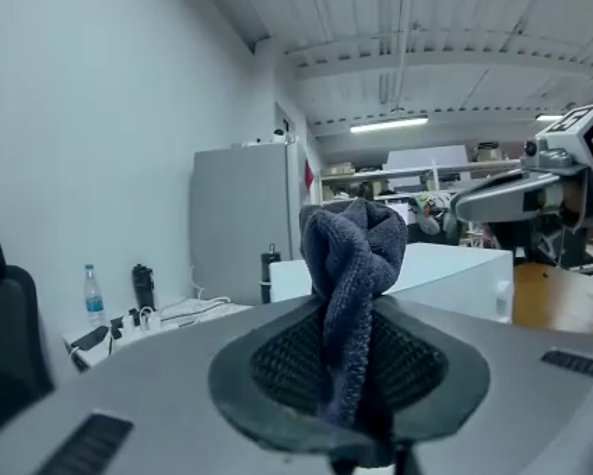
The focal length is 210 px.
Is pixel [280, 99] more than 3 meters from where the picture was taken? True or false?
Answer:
False.
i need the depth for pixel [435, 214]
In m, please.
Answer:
1.32 meters.
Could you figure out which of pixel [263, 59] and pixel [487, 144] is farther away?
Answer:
Pixel [487, 144].
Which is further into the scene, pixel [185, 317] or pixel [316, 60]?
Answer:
Pixel [316, 60].
